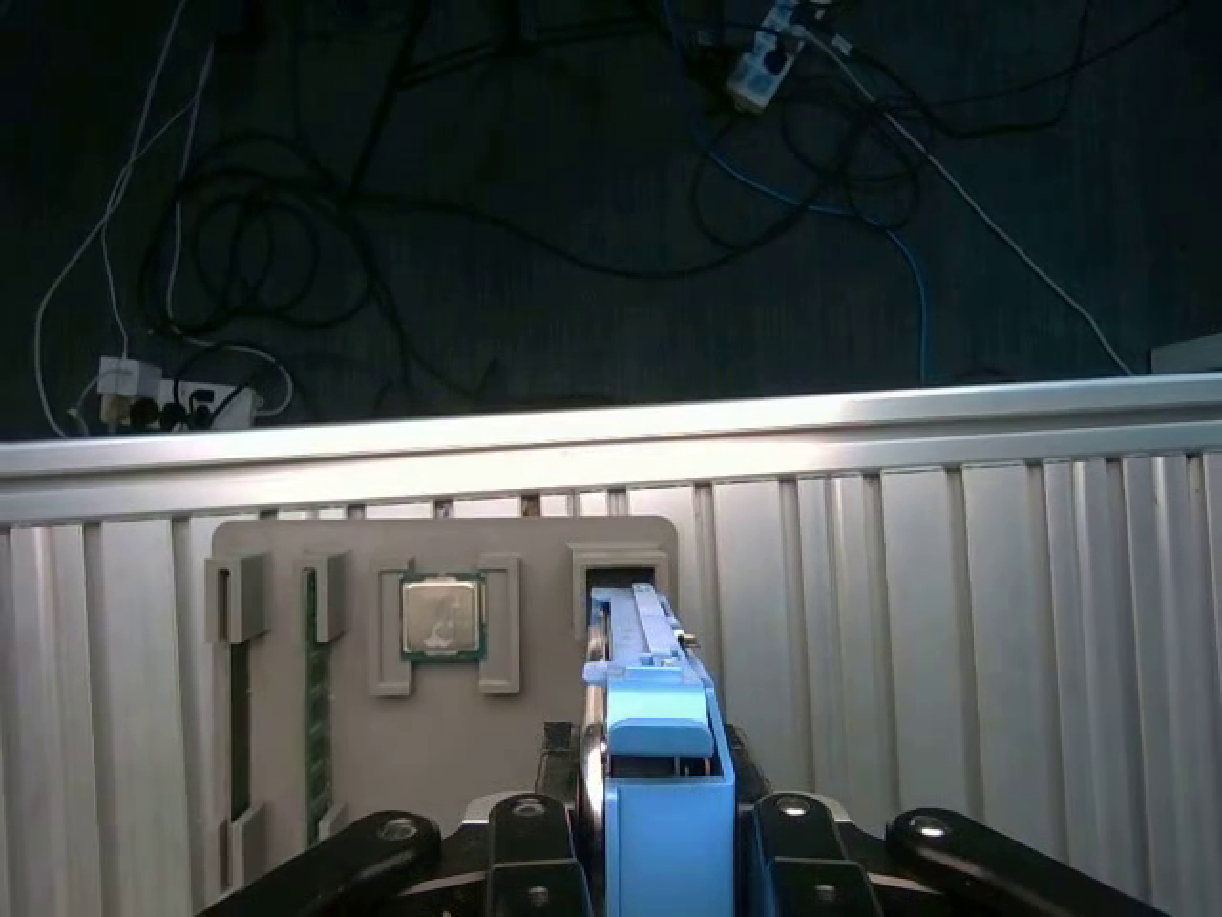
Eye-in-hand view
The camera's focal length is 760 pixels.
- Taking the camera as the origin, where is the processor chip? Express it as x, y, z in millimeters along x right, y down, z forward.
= -71, 59, 323
